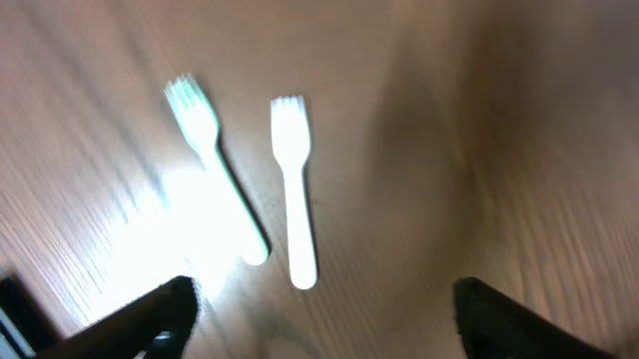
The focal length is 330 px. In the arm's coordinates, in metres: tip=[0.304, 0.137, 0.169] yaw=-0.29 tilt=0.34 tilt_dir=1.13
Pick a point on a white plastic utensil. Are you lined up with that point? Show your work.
White plastic utensil: at (194, 113)
Going straight down, the gripper lands at: (308, 193)
Error right in the image: about -0.091 m
Error up in the image: about 0.065 m
Image right, in the arm's axes = (cos(yaw), sin(yaw)) = (cos(-0.29), sin(-0.29)) = (0.958, -0.286)
Image up, in the arm's axes = (-sin(yaw), cos(yaw)) = (0.286, 0.958)
Move = error right * image right + error up * image up = -0.091 * (0.958, -0.286) + 0.065 * (0.286, 0.958) = (-0.069, 0.088) m
Goal = tip + move = (0.304, 0.137) + (-0.069, 0.088) = (0.235, 0.225) m
Length of the move = sqrt((-0.069)^2 + 0.088^2) = 0.112 m
Lined up (within 0.02 m)? 0.112 >= 0.02, so no
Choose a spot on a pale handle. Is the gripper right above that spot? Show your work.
Pale handle: at (303, 263)
Going straight down, the gripper lands at: (308, 193)
Error right in the image: about -0.004 m
Error up in the image: about -0.061 m
Image right, in the arm's axes = (cos(yaw), sin(yaw)) = (cos(-0.29), sin(-0.29)) = (0.958, -0.286)
Image up, in the arm's axes = (-sin(yaw), cos(yaw)) = (0.286, 0.958)
Move = error right * image right + error up * image up = -0.004 * (0.958, -0.286) + (-0.061) * (0.286, 0.958) = (-0.021, -0.057) m
Goal = tip + move = (0.304, 0.137) + (-0.021, -0.057) = (0.283, 0.080) m
Length of the move = sqrt((-0.021)^2 + (-0.057)^2) = 0.061 m
Lined up (within 0.02 m)? 0.061 >= 0.02, so no
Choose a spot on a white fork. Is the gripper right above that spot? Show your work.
White fork: at (290, 123)
Going straight down, the gripper lands at: (308, 193)
Error right in the image: about -0.015 m
Error up in the image: about 0.058 m
Image right, in the arm's axes = (cos(yaw), sin(yaw)) = (cos(-0.29), sin(-0.29)) = (0.958, -0.286)
Image up, in the arm's axes = (-sin(yaw), cos(yaw)) = (0.286, 0.958)
Move = error right * image right + error up * image up = -0.015 * (0.958, -0.286) + 0.058 * (0.286, 0.958) = (0.002, 0.060) m
Goal = tip + move = (0.304, 0.137) + (0.002, 0.060) = (0.306, 0.197) m
Length of the move = sqrt(0.002^2 + 0.060^2) = 0.060 m
Lined up (within 0.02 m)? 0.060 >= 0.02, so no
